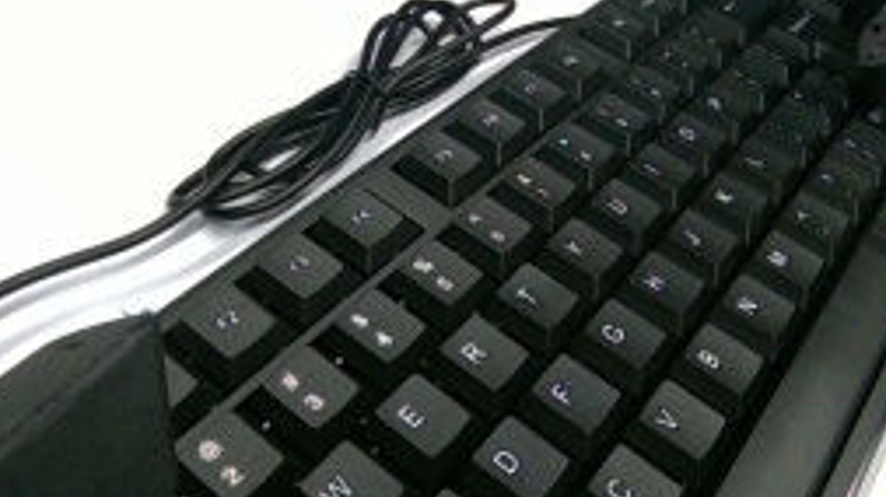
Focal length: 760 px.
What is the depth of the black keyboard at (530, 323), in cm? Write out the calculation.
True size ≈ 13.0 cm
Edges: (295, 218), (860, 472)
Apparent size = √((860 − 295)² + (472 − 218)²) = 619 px
Depth = focal length × true size / apparent size = 760 × 13.0 / 619 = 16.0 cm
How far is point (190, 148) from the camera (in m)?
0.21
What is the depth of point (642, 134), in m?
0.20
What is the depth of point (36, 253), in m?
0.18
